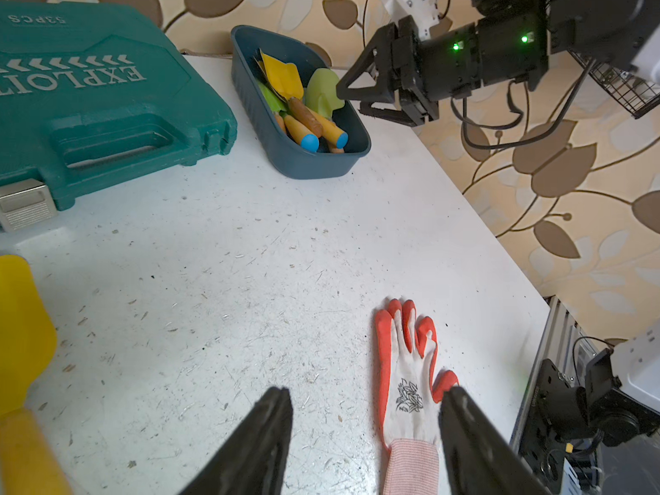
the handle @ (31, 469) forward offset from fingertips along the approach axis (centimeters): 3
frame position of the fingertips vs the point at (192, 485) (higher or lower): higher
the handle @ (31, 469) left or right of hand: left
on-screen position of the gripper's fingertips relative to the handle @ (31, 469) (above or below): above
